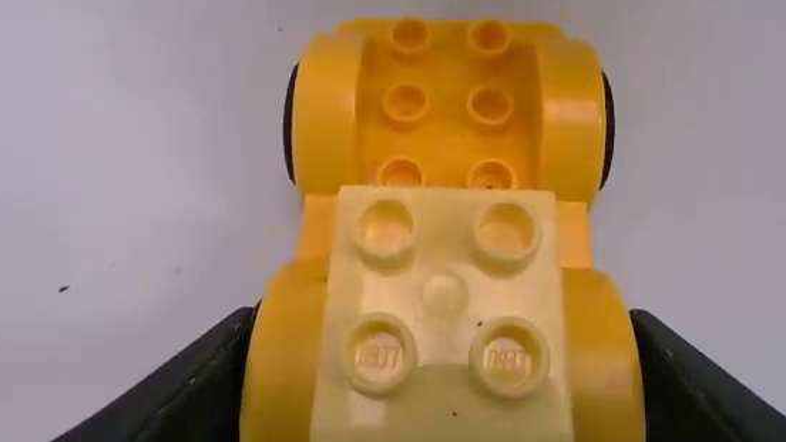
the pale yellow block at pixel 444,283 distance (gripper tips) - 2.6 centimeters
